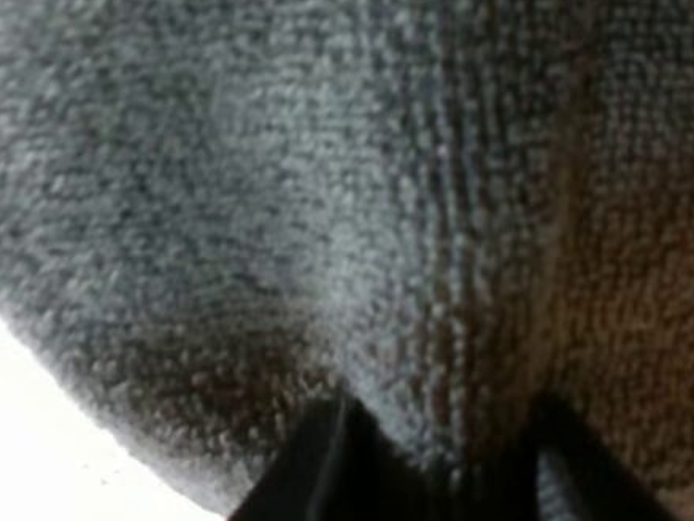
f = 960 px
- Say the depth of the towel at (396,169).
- 10.7 centimetres.
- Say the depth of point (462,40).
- 10.4 centimetres.
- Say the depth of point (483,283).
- 10.9 centimetres.
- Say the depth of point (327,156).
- 11.1 centimetres.
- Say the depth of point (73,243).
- 12.6 centimetres.
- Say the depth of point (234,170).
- 12.0 centimetres.
